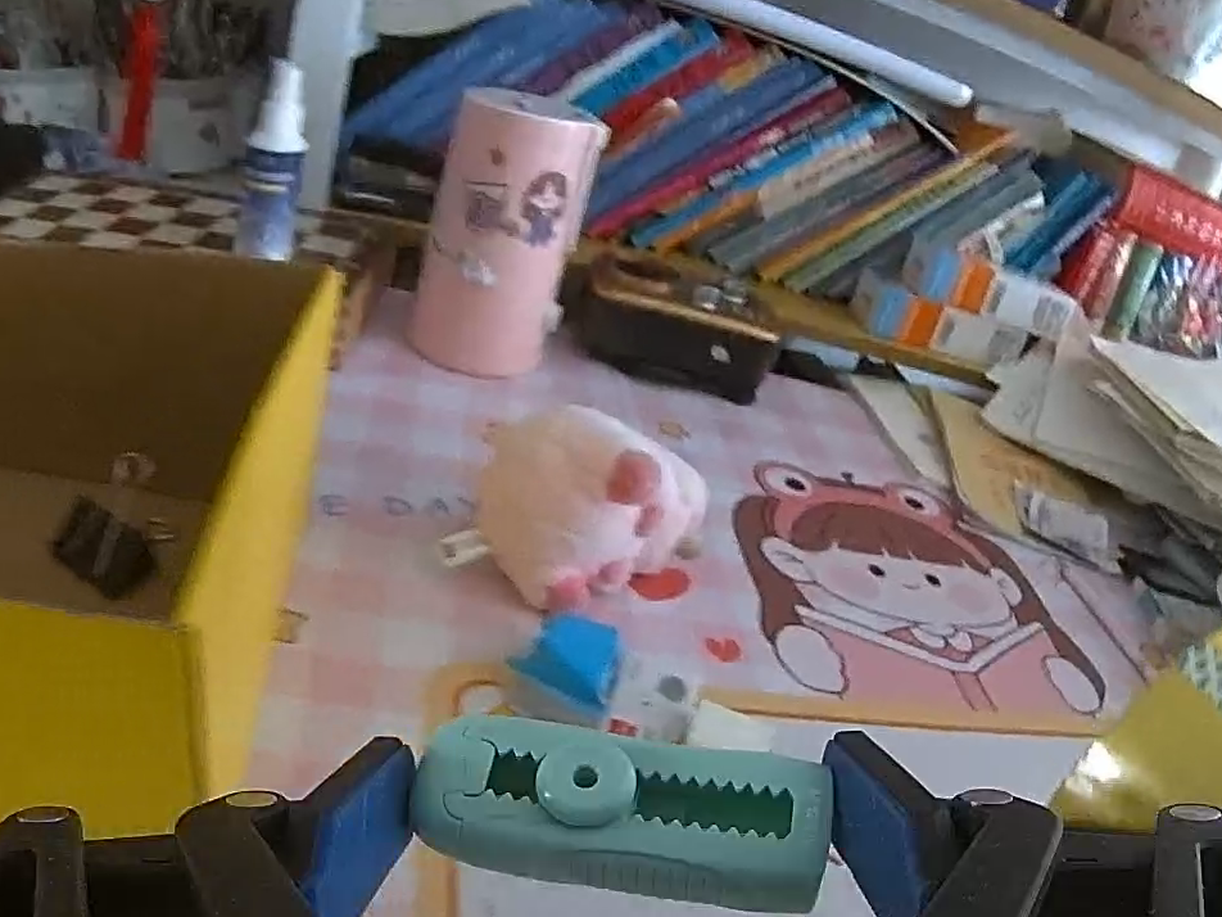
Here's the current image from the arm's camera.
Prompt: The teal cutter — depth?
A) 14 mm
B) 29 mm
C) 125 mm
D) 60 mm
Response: C

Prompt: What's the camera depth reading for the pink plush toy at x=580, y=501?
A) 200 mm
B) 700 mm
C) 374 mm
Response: C

